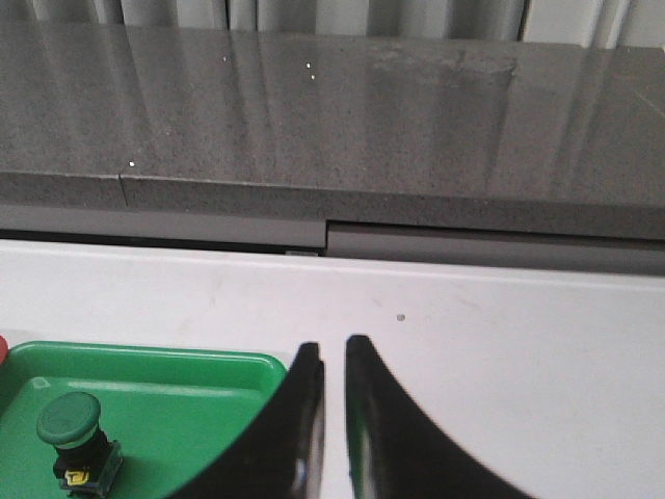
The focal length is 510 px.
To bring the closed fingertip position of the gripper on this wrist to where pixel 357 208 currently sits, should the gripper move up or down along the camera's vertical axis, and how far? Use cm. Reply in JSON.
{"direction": "up", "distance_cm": 6.4}

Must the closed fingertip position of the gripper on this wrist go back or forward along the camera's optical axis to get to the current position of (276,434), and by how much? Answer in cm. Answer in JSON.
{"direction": "back", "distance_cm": 4.1}

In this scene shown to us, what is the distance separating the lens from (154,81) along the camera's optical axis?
80.9 centimetres

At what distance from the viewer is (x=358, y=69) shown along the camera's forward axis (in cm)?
89.6

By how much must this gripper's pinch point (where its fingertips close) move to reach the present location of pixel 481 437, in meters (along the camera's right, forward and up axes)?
(0.121, 0.304, -0.131)

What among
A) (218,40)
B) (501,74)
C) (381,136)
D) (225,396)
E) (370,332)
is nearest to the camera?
(225,396)

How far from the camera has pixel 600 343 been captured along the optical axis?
50.8 centimetres

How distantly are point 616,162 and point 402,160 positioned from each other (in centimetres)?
25.5

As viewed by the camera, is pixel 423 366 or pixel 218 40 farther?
pixel 218 40

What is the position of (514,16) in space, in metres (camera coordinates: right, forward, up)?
(0.380, 1.058, 0.453)

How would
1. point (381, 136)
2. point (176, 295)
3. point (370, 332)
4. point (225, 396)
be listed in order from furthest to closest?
point (381, 136)
point (176, 295)
point (370, 332)
point (225, 396)

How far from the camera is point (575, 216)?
1.785 ft

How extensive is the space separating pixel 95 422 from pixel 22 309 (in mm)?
255

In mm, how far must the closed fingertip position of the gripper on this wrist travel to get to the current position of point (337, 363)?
372

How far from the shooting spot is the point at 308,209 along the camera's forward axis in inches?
22.20

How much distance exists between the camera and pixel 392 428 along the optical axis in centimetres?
7.6

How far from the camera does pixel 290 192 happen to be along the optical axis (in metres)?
0.553

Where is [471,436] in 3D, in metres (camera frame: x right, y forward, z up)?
(0.116, 0.420, -0.162)

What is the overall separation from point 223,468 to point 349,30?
1118mm

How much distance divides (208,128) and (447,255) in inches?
13.57

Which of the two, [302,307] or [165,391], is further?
[302,307]

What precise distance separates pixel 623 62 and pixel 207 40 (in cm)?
79.2

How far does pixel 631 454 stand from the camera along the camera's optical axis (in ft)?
1.346

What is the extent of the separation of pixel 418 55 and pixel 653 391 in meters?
0.710

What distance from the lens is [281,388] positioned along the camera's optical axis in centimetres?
9.1

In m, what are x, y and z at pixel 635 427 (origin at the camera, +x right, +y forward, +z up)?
(0.256, 0.431, -0.159)
